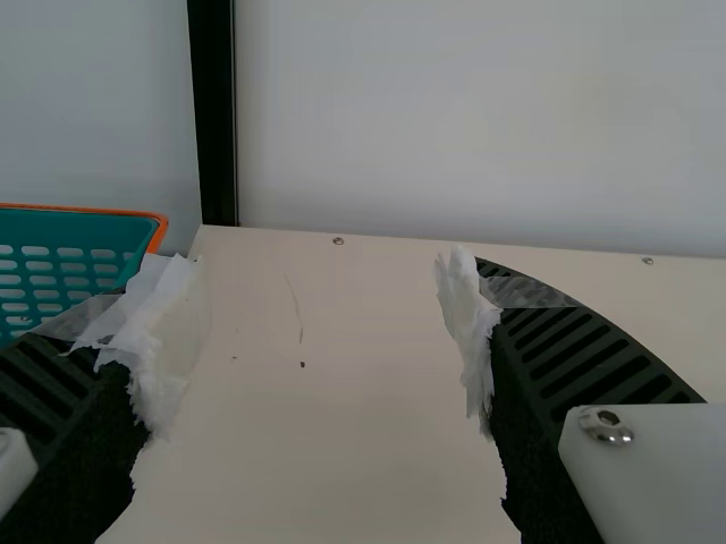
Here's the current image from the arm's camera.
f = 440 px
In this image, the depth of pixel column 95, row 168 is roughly 53.0 cm.
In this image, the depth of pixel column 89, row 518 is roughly 7.8 cm.
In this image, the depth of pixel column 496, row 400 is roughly 9.4 cm.
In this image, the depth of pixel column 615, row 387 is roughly 7.8 cm.
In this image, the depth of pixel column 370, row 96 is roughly 52.4 cm.
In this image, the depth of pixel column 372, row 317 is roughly 43.6 cm.
